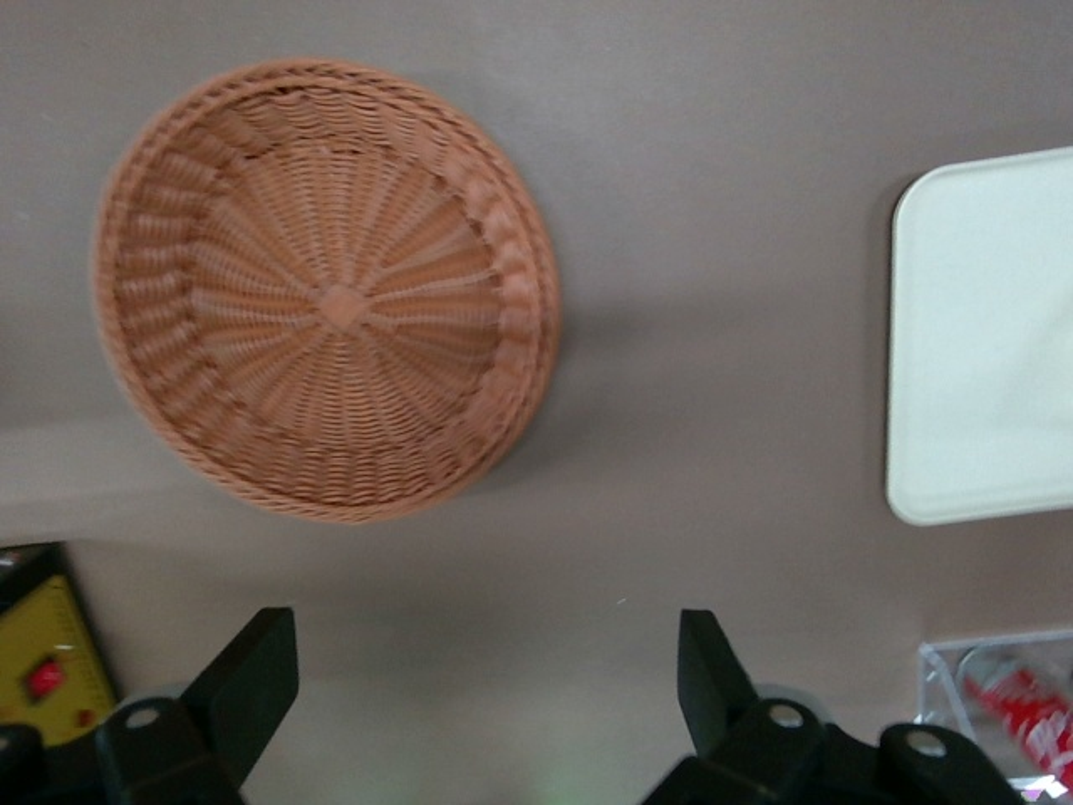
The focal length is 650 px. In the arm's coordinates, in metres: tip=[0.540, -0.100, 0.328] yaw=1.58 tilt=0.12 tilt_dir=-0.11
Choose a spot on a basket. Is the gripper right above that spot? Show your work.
Basket: at (327, 285)
Where the gripper would land: (525, 373)
Offset right in the picture ≈ -0.137 m
Offset up in the picture ≈ 0.055 m
Picture right, in the arm's axes = (cos(yaw), sin(yaw)) = (cos(1.58), sin(1.58)) = (-0.009, 1.000)
Picture up, in the arm's axes = (-sin(yaw), cos(yaw)) = (-1.000, -0.009)
Move = offset right × picture right + offset up × picture up = -0.137 × (-0.009, 1.000) + 0.055 × (-1.000, -0.009) = (-0.054, -0.137) m
Goal = tip + move = (0.540, -0.100) + (-0.054, -0.137) = (0.486, -0.237) m
Distance to move = √((-0.054)² + (-0.137)²) = 0.147 m
Lined up (within 0.02 m)? 0.147 ≥ 0.02, so no
